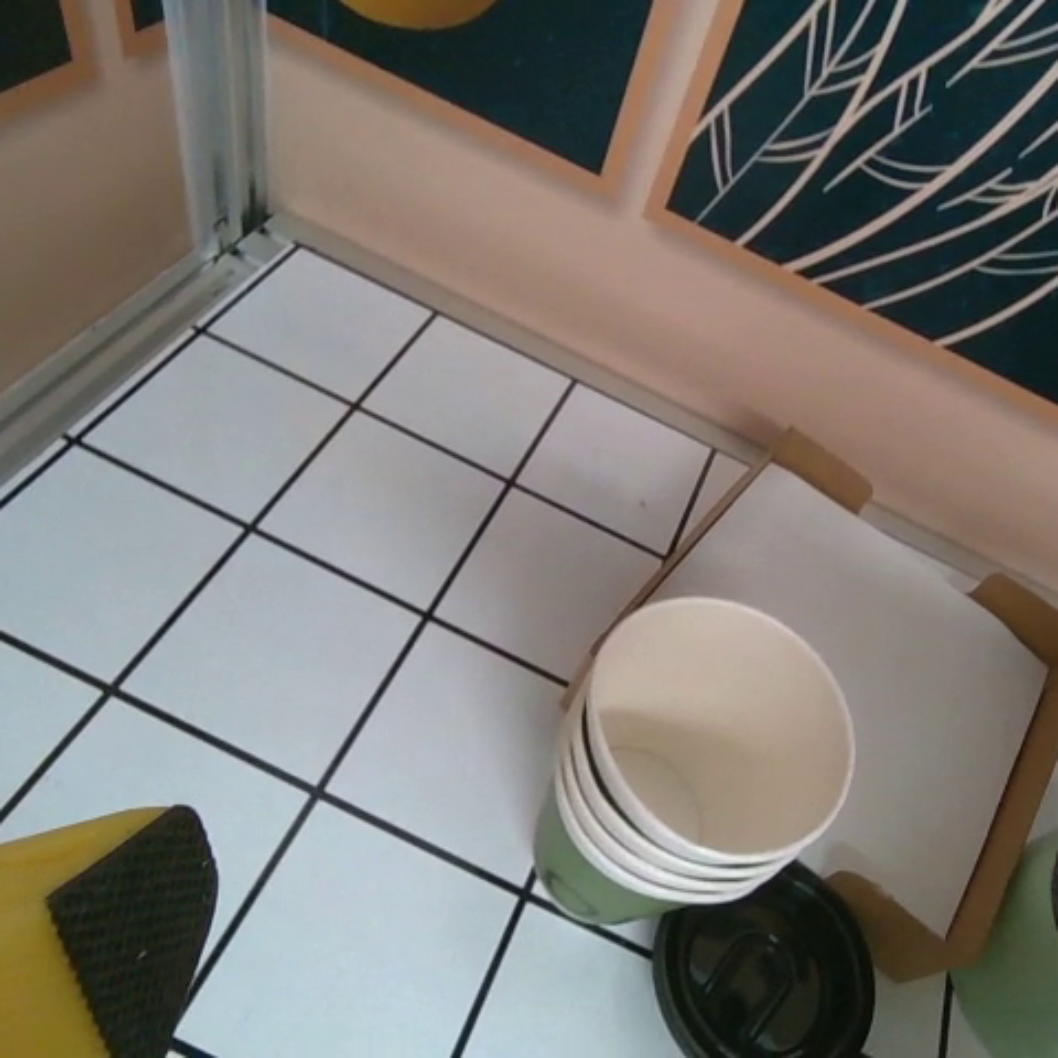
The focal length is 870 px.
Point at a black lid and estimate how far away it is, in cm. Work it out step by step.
Position in the image: (765, 975)
Opposite edges: (653, 961), (869, 961)
Size in the image = 869 - 653 = 216 px
Physical size ≈ 9.1 cm
Distance = focal length × physical size / size in the image = 870 × 9.1 / 216 = 36.7 cm
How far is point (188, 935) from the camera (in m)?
0.091
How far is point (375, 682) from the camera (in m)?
0.409
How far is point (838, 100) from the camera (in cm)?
42.9
